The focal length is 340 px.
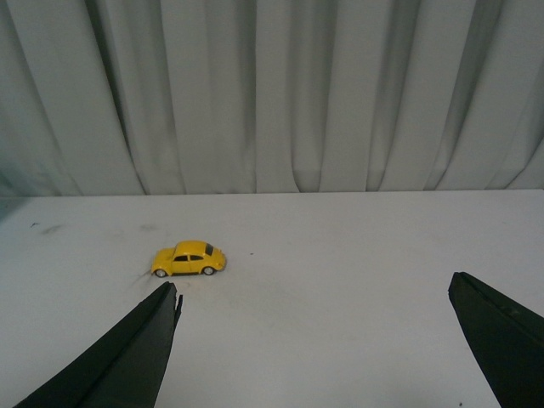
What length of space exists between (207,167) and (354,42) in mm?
321

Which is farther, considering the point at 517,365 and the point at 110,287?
the point at 110,287

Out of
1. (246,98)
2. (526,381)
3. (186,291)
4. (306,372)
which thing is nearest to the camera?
(526,381)

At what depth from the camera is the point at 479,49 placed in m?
0.539

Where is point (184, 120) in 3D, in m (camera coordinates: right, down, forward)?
(-0.147, -0.148, 0.569)

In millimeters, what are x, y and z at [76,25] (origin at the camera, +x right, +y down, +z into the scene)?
(-284, -265, 487)

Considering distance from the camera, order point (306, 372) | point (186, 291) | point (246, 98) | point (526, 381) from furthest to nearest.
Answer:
point (246, 98) > point (186, 291) > point (306, 372) > point (526, 381)

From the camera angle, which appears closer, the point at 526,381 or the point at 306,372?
the point at 526,381

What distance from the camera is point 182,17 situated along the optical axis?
1.583 ft

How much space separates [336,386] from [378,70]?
45.2 cm

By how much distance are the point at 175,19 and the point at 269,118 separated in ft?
0.659

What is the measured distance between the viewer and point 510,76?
533 millimetres

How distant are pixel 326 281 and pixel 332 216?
17.3 centimetres

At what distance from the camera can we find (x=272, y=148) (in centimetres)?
60.2

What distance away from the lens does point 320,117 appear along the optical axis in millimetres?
587

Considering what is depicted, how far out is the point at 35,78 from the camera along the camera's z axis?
1.721ft

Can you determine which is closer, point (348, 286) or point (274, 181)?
point (348, 286)

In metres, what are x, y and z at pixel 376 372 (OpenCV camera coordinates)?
(0.109, 0.171, 0.349)

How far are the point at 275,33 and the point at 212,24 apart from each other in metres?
0.095

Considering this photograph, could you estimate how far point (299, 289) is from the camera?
0.452 metres

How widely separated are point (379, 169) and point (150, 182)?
44.5cm

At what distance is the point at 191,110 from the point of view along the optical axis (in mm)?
560

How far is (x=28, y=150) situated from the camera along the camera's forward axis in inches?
23.83
